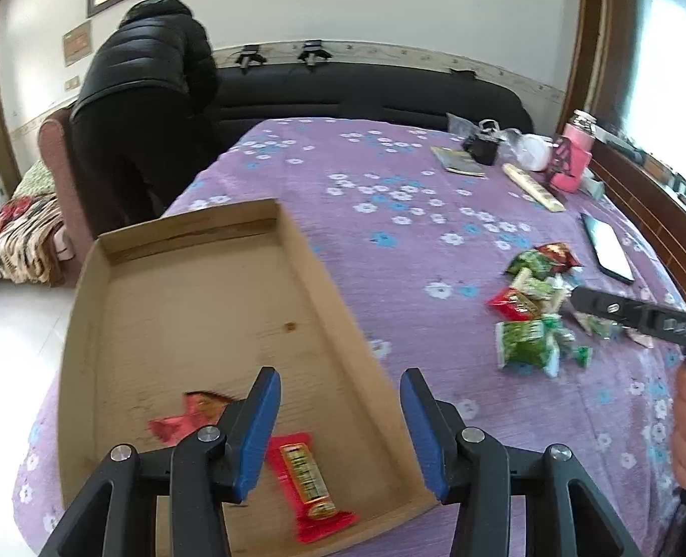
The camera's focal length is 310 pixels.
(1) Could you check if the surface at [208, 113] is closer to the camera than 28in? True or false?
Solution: false
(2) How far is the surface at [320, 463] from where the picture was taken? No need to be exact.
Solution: 6in
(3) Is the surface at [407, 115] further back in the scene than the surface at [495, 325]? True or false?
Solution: true
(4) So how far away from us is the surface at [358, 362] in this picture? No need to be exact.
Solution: 8in
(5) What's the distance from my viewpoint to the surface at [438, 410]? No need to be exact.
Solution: 3in
